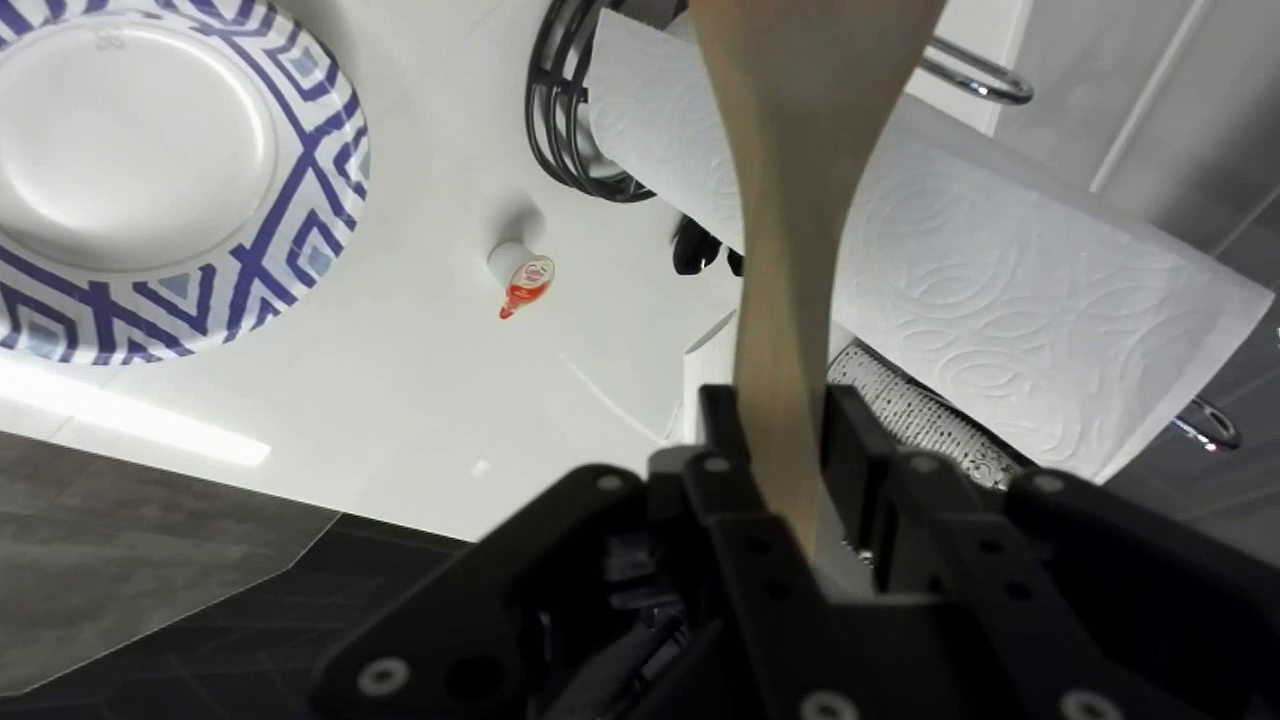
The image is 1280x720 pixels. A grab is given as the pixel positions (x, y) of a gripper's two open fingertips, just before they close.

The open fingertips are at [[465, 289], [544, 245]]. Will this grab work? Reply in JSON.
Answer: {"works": true}

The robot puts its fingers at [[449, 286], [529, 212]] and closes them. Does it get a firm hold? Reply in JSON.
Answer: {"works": false, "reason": "slips"}

